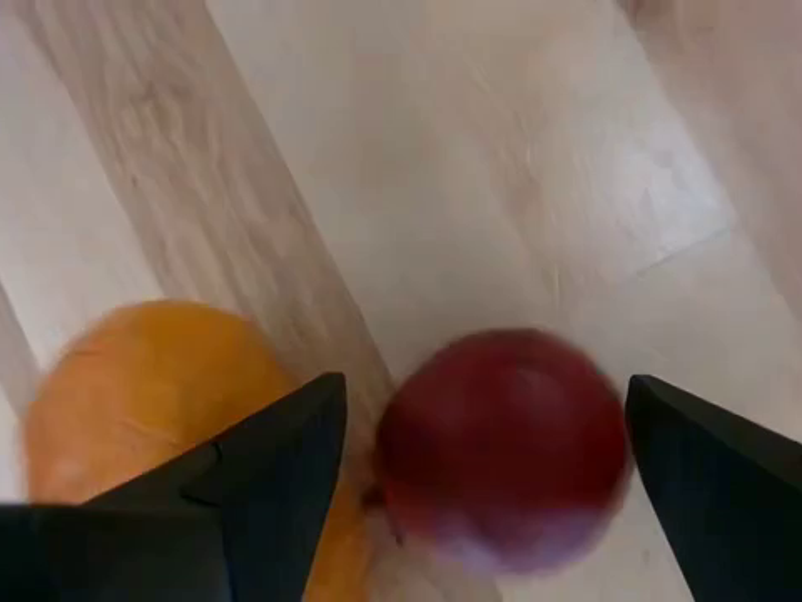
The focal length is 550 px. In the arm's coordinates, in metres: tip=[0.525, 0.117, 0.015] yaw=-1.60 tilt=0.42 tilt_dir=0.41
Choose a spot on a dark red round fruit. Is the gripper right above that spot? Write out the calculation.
Dark red round fruit: at (505, 450)
Where the gripper would land: (490, 397)
Offset right in the image ~ 0.003 m
Offset up in the image ~ -0.008 m
Image right, in the arm's axes = (cos(yaw), sin(yaw)) = (cos(-1.60), sin(-1.60)) = (-0.029, -1.000)
Image up, in the arm's axes = (-sin(yaw), cos(yaw)) = (1.000, -0.029)
Move = offset right * image right + offset up * image up = 0.003 * (-0.029, -1.000) + (-0.008) * (1.000, -0.029) = (-0.008, -0.003) m
Goal = tip + move = (0.525, 0.117) + (-0.008, -0.003) = (0.517, 0.114) m
Distance to move = sqrt((-0.008)**2 + (-0.003)**2) = 0.009 m
Lined up (within 0.02 m)? 0.009 < 0.02, so yes
